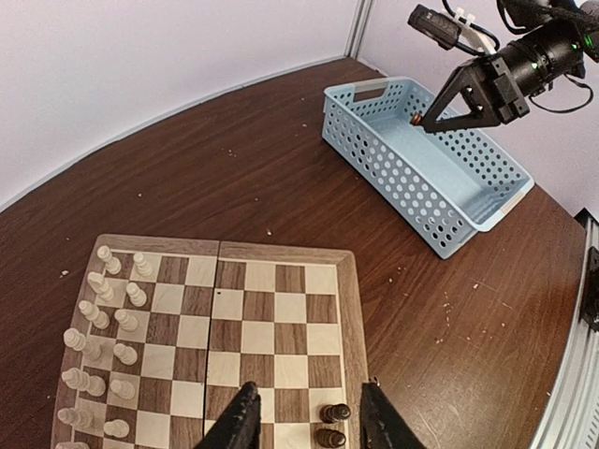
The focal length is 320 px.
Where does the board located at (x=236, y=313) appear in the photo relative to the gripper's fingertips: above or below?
above
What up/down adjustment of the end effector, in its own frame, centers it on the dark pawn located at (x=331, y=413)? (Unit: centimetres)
12.7 centimetres down
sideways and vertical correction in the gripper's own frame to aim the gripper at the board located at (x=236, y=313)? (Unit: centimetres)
6.9 centimetres left; 9.5 centimetres down
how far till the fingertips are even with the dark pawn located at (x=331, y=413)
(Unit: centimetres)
7.5 centimetres
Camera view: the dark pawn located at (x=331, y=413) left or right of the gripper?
right
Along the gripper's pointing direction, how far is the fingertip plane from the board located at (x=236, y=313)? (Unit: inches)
6.3 inches
